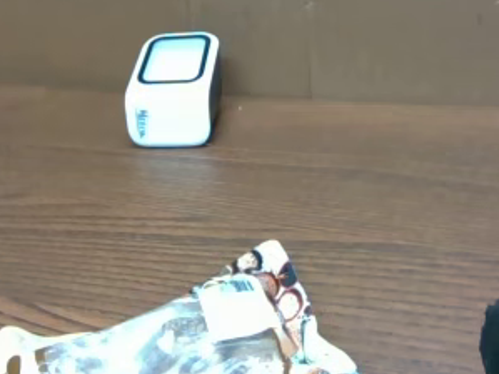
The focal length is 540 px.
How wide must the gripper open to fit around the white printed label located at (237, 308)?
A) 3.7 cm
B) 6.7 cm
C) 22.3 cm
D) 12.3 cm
A) 3.7 cm
